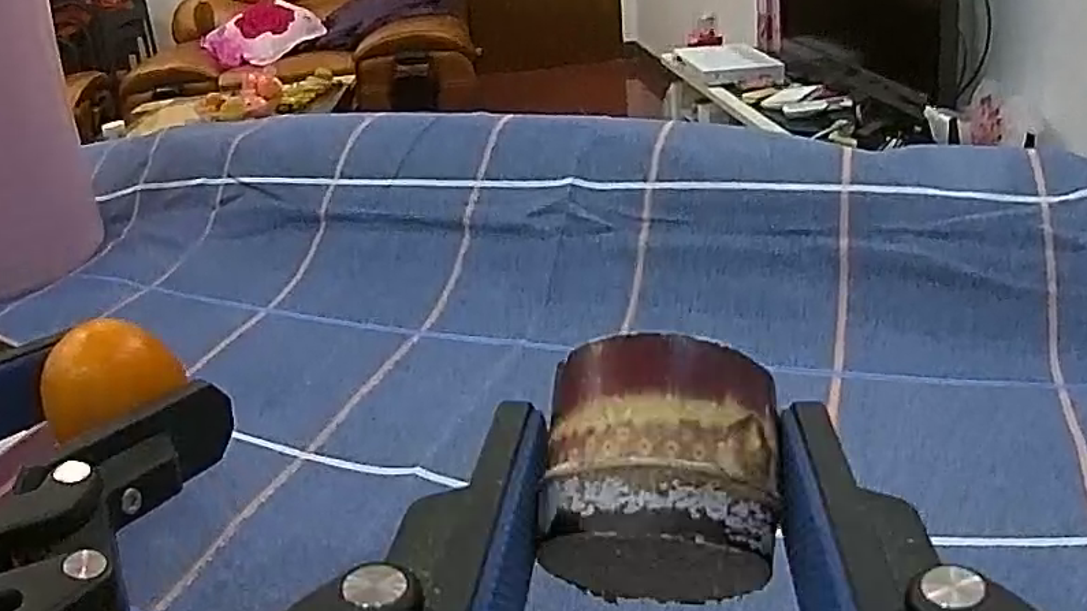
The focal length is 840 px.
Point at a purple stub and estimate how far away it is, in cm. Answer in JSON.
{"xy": [662, 461], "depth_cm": 10.2}
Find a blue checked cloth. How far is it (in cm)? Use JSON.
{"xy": [1072, 356], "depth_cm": 30.6}
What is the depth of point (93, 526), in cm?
10.4
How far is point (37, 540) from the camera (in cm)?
9.5
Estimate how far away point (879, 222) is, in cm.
35.0
